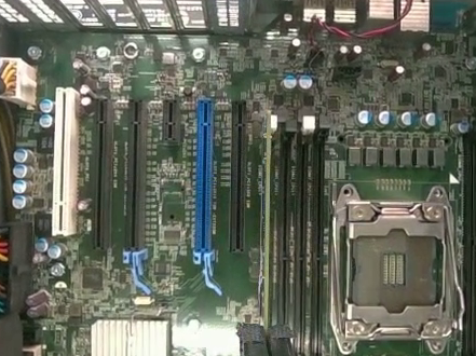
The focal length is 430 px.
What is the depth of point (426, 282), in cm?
26.3
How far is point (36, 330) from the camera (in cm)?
25.6
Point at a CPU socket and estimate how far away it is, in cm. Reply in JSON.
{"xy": [394, 287], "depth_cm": 26.2}
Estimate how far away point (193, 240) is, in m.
0.26
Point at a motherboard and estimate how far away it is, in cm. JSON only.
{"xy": [299, 180], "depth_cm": 26.4}
